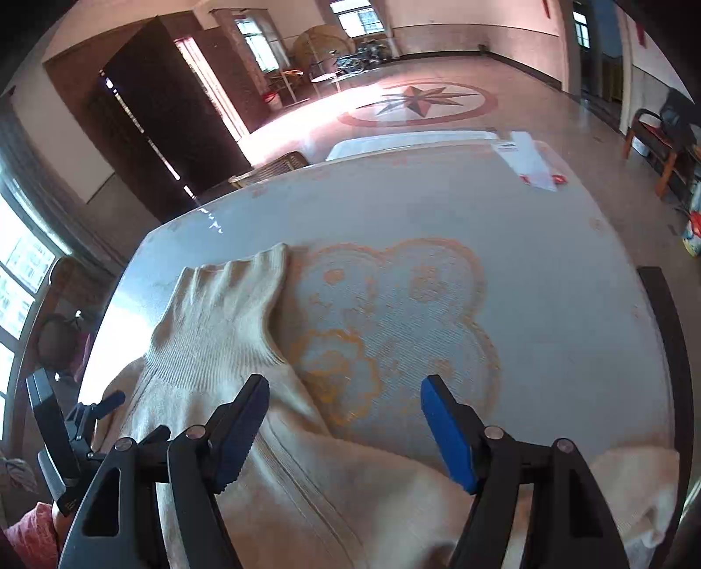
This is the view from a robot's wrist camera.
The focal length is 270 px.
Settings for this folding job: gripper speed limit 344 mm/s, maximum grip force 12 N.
**Identify whichever of point x=475, y=220 and point x=207, y=140 lies farther from the camera.**
Point x=207, y=140.

**Depth reading at point x=342, y=94?**
Roughly 3.43m.

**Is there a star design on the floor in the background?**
Yes, there is.

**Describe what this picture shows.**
A beige knitted garment lies on a large table with a floral pattern, with black and blue gripper jaws in front and a tiled room behind.

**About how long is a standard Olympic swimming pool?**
A standard Olympic swimming pool is 50 metres long.

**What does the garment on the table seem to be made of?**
It seems to be made of knitted yarn.

**camera to the desk @ x=548, y=263 distance pls**
Roughly 0.22m.

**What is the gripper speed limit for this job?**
The gripper speed limit is 344 mm/s.

